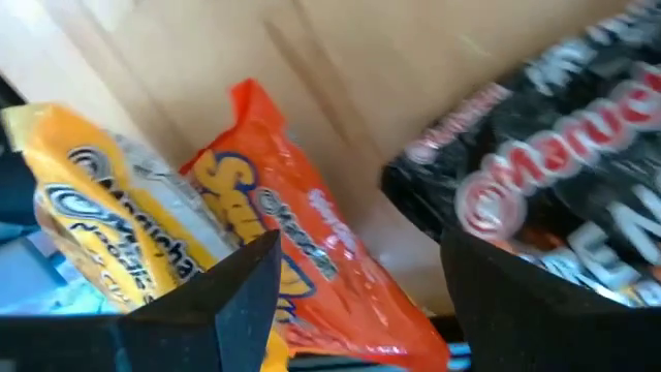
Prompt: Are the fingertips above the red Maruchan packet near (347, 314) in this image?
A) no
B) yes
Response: B

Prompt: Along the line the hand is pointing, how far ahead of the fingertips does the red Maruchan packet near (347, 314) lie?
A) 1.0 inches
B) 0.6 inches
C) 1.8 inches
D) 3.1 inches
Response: B

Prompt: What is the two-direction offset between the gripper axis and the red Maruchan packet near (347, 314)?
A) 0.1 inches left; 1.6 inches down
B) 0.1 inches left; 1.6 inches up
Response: A

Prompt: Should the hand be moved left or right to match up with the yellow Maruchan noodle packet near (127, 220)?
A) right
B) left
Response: B

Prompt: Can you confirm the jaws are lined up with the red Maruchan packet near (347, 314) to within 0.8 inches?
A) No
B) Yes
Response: A

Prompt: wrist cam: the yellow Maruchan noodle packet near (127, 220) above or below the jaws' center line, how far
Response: 0.3 inches up

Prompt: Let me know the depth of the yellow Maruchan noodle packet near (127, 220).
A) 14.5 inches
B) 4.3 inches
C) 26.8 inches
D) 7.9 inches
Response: B

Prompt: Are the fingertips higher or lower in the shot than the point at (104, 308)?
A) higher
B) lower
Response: A

